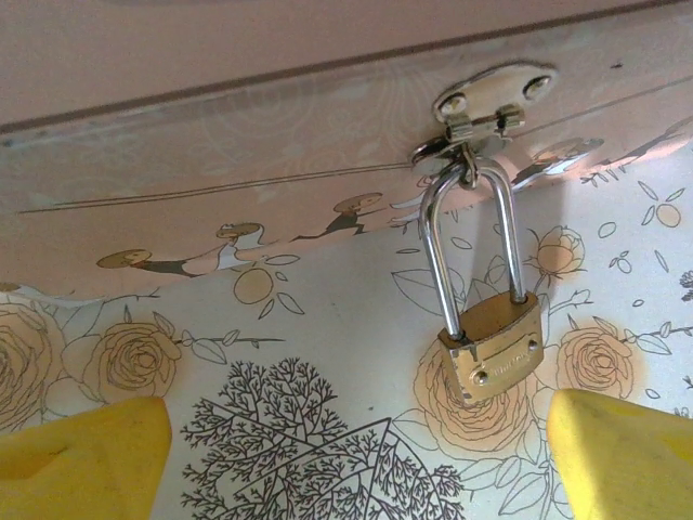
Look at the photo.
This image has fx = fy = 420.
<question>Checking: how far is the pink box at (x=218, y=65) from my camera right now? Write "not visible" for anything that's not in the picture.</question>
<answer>5.9cm</answer>
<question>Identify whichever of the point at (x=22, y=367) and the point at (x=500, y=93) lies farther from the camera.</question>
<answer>the point at (x=22, y=367)</answer>
